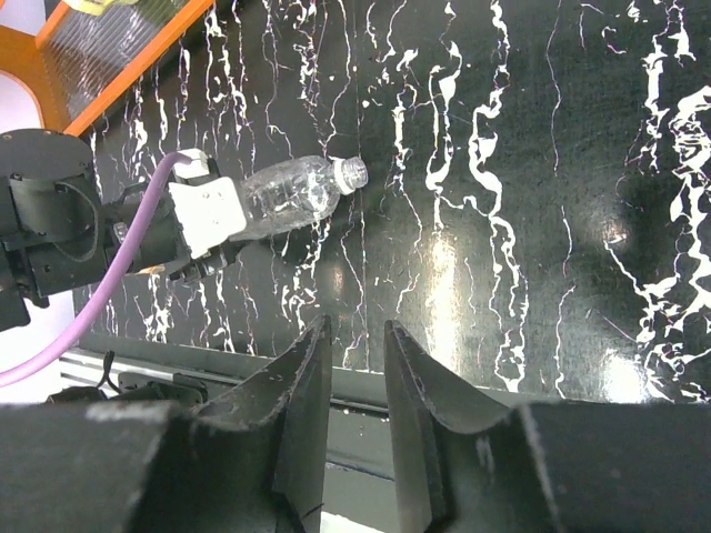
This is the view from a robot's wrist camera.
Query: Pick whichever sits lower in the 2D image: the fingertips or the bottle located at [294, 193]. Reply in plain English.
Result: In the 2D image, the fingertips appear lower than the bottle located at [294, 193].
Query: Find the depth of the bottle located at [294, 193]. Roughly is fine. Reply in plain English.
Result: It's roughly 368 millimetres from the lens.
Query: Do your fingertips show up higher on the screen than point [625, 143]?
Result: No.
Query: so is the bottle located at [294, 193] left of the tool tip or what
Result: Yes
